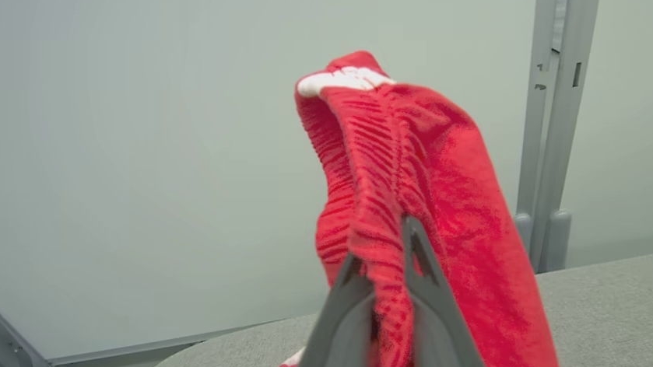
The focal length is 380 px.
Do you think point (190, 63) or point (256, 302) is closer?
point (190, 63)

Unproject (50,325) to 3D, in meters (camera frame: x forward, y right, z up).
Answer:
(0.811, -0.560, -0.290)

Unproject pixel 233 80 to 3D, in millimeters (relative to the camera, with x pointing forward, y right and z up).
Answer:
(542, -123, 139)

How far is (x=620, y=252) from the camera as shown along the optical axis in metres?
0.654

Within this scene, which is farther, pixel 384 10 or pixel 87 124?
pixel 87 124

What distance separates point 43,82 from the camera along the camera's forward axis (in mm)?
558

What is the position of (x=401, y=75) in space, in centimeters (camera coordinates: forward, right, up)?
(52.1, 10.3, 15.0)

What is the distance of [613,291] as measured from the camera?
33.2cm

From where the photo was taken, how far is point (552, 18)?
47.5 centimetres

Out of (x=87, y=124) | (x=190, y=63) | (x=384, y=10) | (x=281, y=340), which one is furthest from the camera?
(x=87, y=124)

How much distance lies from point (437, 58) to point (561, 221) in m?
0.373

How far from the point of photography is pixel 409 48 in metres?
0.506

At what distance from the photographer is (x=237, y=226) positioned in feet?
2.191

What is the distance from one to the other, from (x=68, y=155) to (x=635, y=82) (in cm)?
84.4

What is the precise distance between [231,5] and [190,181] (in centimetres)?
27.0

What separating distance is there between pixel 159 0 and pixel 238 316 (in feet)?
1.873

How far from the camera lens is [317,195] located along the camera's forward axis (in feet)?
2.057

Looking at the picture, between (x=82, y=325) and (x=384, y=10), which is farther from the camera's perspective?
(x=82, y=325)

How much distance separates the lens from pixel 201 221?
66.6 cm

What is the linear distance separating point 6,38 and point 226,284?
0.480 m

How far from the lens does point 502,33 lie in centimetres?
48.8

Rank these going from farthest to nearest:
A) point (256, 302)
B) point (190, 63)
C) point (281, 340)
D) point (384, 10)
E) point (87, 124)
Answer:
point (256, 302) → point (87, 124) → point (190, 63) → point (384, 10) → point (281, 340)

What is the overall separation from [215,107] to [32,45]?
0.771 feet
